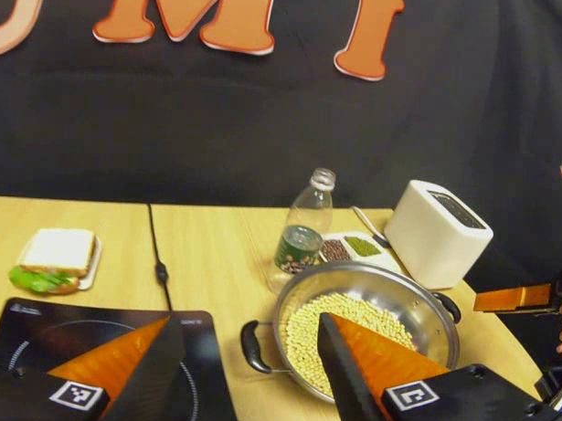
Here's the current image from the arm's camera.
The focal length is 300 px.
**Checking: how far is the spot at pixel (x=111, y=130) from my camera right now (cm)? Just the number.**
51.2

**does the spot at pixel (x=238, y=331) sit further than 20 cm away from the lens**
yep

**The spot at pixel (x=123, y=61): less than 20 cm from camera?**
nope

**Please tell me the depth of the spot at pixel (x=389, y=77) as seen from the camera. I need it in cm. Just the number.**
60.3

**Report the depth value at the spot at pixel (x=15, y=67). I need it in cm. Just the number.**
32.3

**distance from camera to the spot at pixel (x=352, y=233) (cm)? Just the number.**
68.5

